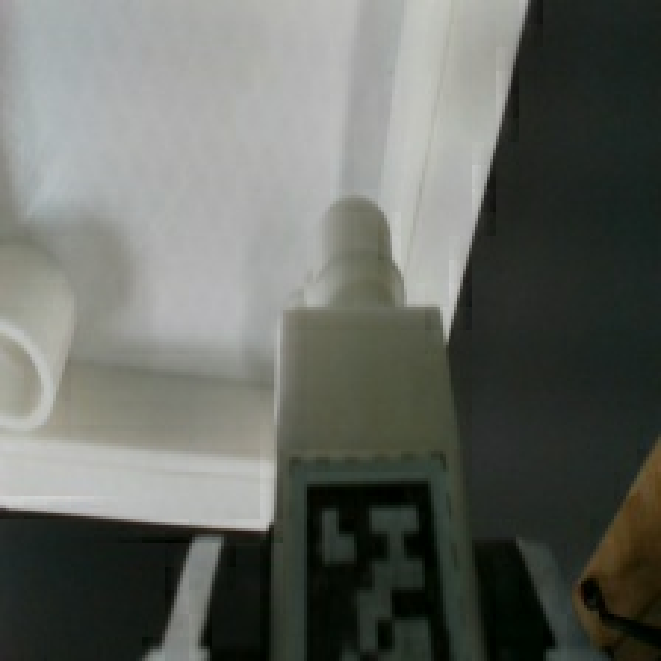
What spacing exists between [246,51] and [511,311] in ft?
0.425

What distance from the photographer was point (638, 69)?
16.8 centimetres

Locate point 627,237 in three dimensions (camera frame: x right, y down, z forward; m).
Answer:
(0.122, -0.021, 0.196)

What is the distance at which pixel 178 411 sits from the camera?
200 mm

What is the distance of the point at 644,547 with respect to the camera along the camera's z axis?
1.462 meters

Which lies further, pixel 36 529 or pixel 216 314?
pixel 36 529

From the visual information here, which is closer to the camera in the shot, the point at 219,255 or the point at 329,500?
the point at 329,500

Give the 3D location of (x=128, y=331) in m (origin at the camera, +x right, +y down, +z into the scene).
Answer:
(-0.087, 0.002, 0.196)

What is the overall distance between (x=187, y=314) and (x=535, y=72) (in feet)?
0.472

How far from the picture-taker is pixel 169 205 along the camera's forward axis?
0.575ft

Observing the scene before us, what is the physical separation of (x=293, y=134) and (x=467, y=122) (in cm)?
6.1

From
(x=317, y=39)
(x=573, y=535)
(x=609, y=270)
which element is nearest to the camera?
(x=317, y=39)

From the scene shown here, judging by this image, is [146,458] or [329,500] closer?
[329,500]

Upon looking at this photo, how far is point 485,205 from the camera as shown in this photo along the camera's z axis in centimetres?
18.6

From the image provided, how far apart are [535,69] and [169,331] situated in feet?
0.505

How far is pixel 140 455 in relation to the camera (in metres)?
0.192

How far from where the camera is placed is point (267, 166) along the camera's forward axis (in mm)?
172

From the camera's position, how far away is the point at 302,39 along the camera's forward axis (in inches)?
6.09

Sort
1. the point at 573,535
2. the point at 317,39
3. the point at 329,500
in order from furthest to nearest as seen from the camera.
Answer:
the point at 573,535 → the point at 317,39 → the point at 329,500

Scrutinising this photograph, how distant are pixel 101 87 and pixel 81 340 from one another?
0.068 meters

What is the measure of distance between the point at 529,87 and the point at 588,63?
2.1cm

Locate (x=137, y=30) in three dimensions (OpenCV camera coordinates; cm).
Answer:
(-6.4, -5.3, 15.1)

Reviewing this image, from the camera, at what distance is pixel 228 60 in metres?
0.156
